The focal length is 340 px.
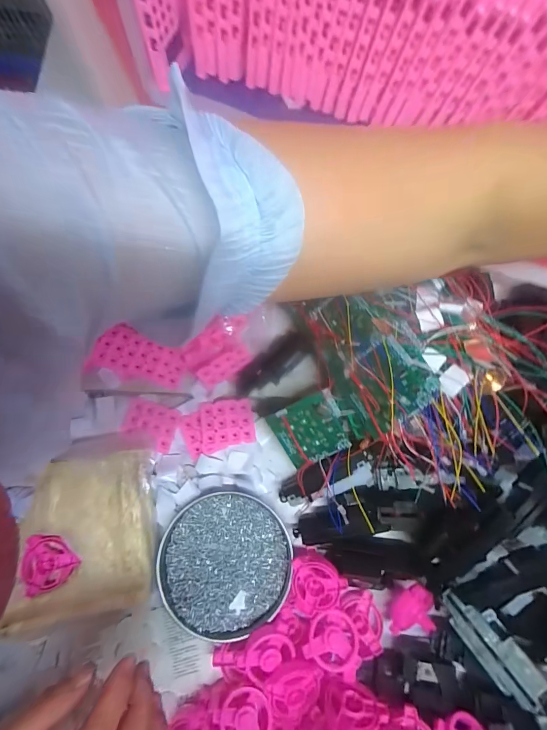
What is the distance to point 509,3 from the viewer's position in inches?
12.57

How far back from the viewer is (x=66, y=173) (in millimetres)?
118

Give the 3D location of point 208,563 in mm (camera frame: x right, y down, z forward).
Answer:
(-70, 212, 359)

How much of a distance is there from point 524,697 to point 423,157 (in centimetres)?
42.0

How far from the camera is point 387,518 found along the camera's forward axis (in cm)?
31.9

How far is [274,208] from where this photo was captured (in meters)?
0.145

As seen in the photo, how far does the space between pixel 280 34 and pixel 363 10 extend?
0.104 meters

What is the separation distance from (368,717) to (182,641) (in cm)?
18.7

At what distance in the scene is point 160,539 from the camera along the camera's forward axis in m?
0.352

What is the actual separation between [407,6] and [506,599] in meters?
0.603

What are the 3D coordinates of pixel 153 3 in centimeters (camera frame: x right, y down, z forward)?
(-14.4, -43.1, 40.0)

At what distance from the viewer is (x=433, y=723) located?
11.90 inches

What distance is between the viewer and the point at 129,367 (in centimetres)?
38.1

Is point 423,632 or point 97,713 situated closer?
point 97,713

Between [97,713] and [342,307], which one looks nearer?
[97,713]

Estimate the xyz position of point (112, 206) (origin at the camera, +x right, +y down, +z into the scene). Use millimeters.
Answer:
(-60, -59, 126)

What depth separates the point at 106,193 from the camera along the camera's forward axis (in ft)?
0.409

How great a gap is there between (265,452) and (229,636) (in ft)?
0.589

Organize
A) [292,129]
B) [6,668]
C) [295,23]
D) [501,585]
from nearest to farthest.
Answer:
[292,129], [501,585], [6,668], [295,23]

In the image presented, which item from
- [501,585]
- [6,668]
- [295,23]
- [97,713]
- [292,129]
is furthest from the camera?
[295,23]

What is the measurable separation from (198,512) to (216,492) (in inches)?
1.09

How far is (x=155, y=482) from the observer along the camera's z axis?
369 mm

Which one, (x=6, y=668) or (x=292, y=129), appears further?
(x=6, y=668)
